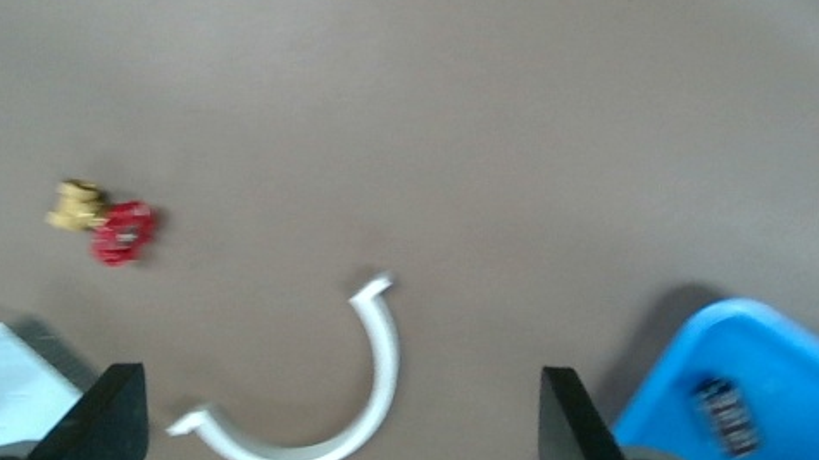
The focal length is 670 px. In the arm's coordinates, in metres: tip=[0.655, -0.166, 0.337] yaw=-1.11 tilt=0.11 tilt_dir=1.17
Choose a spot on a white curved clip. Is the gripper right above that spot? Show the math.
White curved clip: at (231, 443)
Where the gripper would land: (404, 229)
Error right in the image ≈ -0.133 m
Error up in the image ≈ -0.157 m
Image right, in the arm's axes = (cos(yaw), sin(yaw)) = (cos(-1.11), sin(-1.11)) = (0.445, -0.896)
Image up, in the arm's axes = (-sin(yaw), cos(yaw)) = (0.896, 0.445)
Move = error right × image right + error up × image up = -0.133 × (0.445, -0.896) + (-0.157) × (0.896, 0.445) = (-0.200, 0.049) m
New position = tip + move = (0.655, -0.166) + (-0.200, 0.049) = (0.455, -0.117) m
Length of the move = √((-0.200)² + 0.049²) = 0.206 m
Lined up (within 0.02 m)? 0.206 ≥ 0.02, so no
